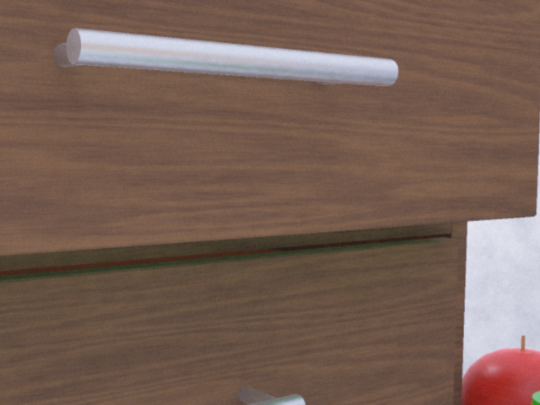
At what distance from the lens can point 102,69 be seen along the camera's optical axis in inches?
11.69

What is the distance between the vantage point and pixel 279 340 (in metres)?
0.425

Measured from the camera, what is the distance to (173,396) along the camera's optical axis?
0.388 m

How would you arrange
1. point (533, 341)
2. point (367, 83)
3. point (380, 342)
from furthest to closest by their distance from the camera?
1. point (533, 341)
2. point (380, 342)
3. point (367, 83)

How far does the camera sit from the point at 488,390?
52.1cm

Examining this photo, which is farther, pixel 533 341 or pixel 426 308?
pixel 533 341

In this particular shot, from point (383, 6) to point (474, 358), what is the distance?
1456 mm

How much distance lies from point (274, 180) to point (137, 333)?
0.095 meters

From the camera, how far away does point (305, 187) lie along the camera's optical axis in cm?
35.8

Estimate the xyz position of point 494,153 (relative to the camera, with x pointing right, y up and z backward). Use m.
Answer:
(0.116, 0.025, -0.435)

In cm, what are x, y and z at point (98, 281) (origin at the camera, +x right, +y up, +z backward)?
(-7.4, -3.4, -36.0)

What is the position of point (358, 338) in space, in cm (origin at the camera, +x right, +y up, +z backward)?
(4.8, -7.5, -45.9)

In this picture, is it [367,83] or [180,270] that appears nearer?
[367,83]

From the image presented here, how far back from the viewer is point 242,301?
409 millimetres

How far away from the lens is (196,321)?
393 millimetres

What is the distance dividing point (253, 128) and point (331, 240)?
0.135 meters

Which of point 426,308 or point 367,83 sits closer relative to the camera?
point 367,83

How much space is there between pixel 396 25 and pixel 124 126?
14.8cm

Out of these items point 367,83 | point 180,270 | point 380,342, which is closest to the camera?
point 367,83

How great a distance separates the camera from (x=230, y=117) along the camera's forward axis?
33.2 cm

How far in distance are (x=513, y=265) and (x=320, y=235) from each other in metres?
1.306

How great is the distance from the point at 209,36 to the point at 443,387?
28.3 cm

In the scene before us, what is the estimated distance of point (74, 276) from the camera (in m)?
0.354
